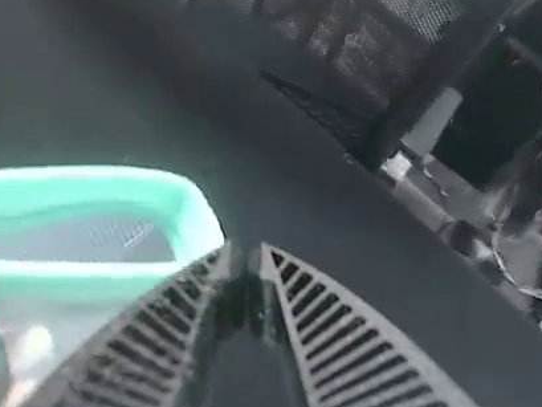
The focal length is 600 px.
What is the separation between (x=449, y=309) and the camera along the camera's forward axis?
0.46 m

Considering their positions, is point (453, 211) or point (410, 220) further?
point (453, 211)

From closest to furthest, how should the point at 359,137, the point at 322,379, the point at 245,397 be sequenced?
the point at 322,379 → the point at 245,397 → the point at 359,137

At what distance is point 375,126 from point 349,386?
25.97 inches

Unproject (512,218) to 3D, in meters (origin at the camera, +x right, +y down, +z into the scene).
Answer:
(0.746, 0.045, 1.842)

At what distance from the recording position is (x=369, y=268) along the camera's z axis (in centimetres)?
45.4

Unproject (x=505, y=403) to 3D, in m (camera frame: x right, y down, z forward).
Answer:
(0.163, 0.139, 0.422)

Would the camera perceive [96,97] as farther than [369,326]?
Yes

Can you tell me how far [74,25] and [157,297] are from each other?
445mm

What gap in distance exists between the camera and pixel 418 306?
44.8 cm

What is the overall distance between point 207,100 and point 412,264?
21.6cm

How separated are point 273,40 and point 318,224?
332mm

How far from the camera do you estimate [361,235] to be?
47.2cm

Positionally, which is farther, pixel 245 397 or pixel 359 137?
pixel 359 137

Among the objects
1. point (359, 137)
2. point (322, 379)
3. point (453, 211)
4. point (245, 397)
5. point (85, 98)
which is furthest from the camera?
point (453, 211)

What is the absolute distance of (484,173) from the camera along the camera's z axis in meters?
1.88

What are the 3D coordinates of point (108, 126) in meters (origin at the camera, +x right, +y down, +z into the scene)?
(-0.121, -0.057, 0.450)

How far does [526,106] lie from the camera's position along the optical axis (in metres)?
1.71

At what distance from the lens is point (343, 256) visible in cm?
45.2

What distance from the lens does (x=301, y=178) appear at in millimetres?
488

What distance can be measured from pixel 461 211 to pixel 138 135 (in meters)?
1.46

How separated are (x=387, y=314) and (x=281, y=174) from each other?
5.40 inches

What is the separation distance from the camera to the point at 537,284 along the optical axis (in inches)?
66.67
